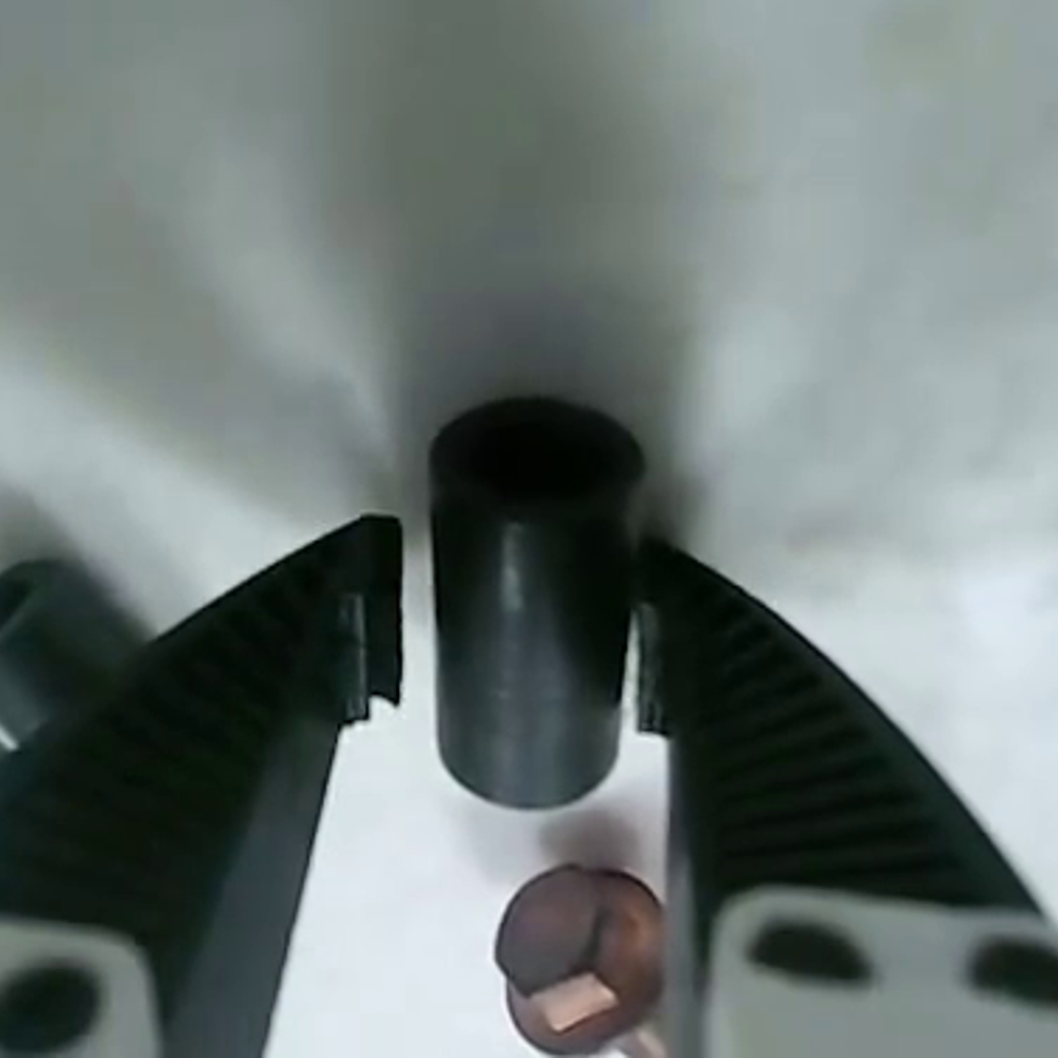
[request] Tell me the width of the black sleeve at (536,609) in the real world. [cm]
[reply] 1.8 centimeters
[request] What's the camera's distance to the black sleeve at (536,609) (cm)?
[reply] 11.3 centimeters
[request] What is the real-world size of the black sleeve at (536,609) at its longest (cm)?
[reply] 4.1 centimeters
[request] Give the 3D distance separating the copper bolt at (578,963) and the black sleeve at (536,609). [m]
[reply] 0.049 meters
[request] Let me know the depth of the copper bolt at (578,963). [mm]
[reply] 137 millimeters
